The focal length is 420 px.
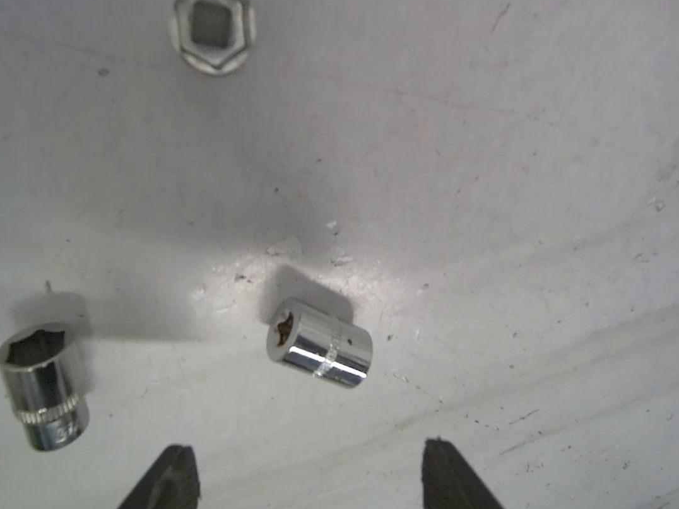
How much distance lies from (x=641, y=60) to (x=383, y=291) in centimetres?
9.2

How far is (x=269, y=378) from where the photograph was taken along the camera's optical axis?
13.3 cm

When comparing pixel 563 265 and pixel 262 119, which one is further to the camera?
pixel 563 265

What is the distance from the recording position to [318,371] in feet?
0.39

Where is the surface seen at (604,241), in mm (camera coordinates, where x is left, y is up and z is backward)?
(-87, 5, -152)

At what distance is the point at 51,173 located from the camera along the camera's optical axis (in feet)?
0.28

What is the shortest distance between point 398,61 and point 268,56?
0.03 meters

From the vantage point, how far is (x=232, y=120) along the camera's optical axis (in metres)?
0.09

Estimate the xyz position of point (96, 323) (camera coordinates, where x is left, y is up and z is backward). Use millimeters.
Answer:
(63, -17, -104)

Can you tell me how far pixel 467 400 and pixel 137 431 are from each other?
0.380 feet

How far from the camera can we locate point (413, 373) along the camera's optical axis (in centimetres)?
15.3

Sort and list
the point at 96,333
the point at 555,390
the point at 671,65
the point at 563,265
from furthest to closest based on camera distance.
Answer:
the point at 555,390, the point at 563,265, the point at 671,65, the point at 96,333

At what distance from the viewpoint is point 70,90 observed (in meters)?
0.08

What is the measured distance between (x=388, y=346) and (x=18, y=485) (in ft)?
0.38

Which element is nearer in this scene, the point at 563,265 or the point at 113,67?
the point at 113,67

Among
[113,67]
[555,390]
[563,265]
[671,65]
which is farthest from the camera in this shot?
[555,390]

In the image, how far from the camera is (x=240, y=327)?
12.0 centimetres

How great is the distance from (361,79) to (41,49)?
6.7cm

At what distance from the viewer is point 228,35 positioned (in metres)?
0.07

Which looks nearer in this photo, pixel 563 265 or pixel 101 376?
pixel 101 376

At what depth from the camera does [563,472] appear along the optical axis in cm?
21.8

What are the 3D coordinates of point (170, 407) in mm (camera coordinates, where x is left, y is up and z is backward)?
(50, -42, -125)

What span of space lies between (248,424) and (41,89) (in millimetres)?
107
